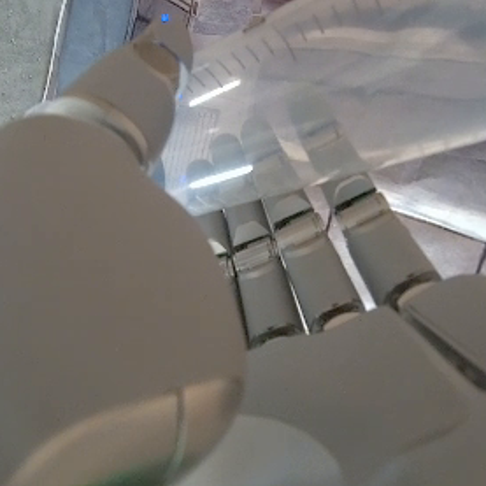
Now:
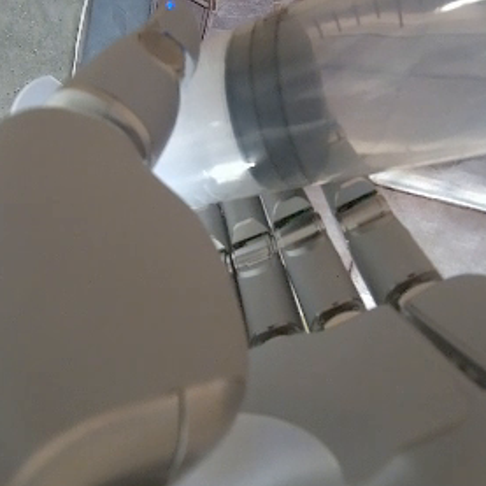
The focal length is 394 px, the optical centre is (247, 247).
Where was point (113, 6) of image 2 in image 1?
[94, 1]
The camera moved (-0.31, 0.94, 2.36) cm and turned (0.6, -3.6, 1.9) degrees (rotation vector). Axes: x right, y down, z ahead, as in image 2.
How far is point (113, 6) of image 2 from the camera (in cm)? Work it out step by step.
In image 1: (94, 1)
Lens distortion: small, but non-square pixels can throw off triangulation
Estimated depth: about 78.4 cm
